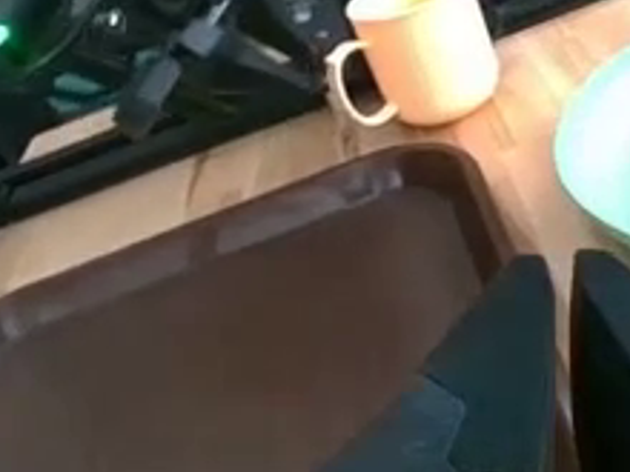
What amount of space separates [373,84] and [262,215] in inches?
6.13

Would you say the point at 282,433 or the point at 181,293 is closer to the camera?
the point at 282,433

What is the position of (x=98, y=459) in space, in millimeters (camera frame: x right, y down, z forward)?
(-98, 103, 474)

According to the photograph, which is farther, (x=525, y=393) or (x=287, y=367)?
(x=287, y=367)

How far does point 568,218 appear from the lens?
472 mm

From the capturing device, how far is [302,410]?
0.437m

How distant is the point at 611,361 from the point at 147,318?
50.7 cm

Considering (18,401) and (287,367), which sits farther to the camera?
(18,401)

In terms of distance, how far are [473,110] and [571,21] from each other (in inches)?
5.11

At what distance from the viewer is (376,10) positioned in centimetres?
64.5

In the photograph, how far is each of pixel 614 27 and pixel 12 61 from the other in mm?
399

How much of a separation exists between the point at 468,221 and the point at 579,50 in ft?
0.684

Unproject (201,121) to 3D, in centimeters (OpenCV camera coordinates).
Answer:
(-8.5, -9.2, 74.9)

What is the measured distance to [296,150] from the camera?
2.245ft

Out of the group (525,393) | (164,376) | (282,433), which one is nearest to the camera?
(525,393)

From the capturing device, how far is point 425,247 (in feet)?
1.668

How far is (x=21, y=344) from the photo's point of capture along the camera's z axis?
1.985 feet

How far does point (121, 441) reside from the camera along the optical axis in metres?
0.477

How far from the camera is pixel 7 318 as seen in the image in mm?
615

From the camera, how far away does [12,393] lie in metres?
0.561

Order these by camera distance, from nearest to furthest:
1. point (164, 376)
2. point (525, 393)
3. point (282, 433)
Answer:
point (525, 393) < point (282, 433) < point (164, 376)

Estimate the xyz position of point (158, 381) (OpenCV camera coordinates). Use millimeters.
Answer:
(-77, 74, 509)

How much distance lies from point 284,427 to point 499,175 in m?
0.200
